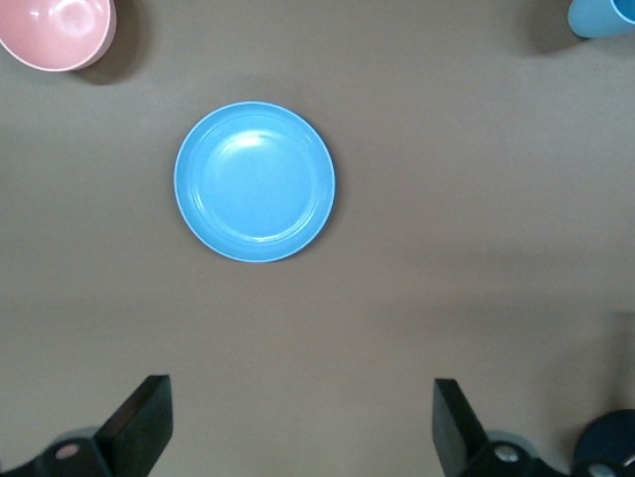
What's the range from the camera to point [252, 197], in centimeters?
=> It's roughly 57.1 cm from the lens.
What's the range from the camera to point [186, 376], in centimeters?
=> It's roughly 63.1 cm from the lens.
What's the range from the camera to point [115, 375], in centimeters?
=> It's roughly 63.4 cm from the lens.
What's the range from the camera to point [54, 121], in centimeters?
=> It's roughly 56.8 cm from the lens.
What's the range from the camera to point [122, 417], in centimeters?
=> It's roughly 12.4 cm from the lens.
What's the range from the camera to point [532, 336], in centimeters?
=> It's roughly 60.4 cm from the lens.
